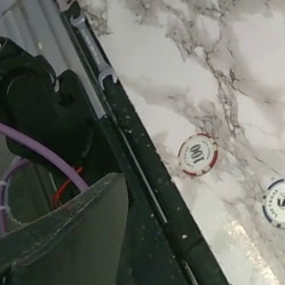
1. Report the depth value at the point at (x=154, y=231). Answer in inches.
Around 16.1 inches
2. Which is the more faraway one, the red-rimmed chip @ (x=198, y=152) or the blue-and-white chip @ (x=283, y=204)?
The red-rimmed chip
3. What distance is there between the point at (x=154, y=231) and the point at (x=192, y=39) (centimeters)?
Around 19.8 centimeters
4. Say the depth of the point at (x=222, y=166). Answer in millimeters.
Around 391 millimeters
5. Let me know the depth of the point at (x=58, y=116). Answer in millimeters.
Around 433 millimeters
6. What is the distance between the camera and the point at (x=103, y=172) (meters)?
Around 0.464 meters
